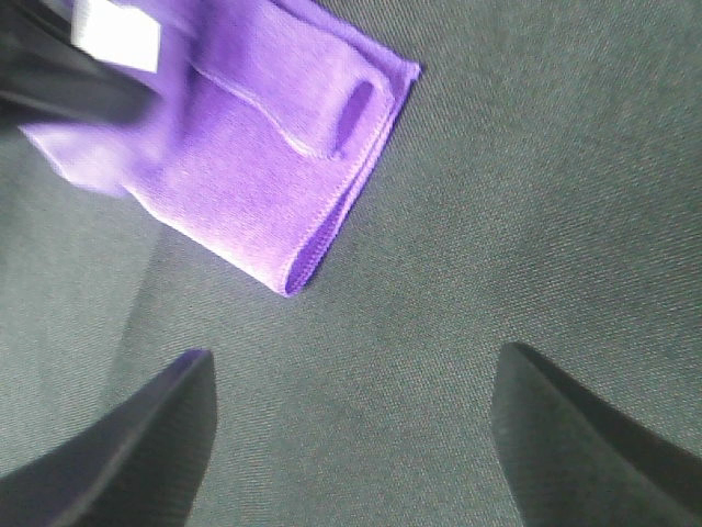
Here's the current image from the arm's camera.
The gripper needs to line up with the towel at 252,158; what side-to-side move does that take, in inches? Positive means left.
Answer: 2.0
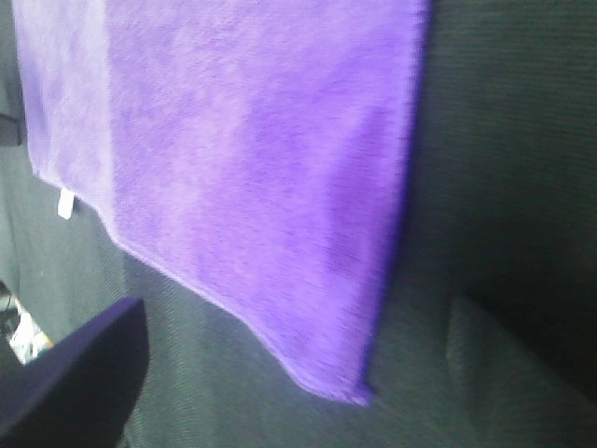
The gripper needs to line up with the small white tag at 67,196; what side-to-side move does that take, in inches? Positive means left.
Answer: 5.4
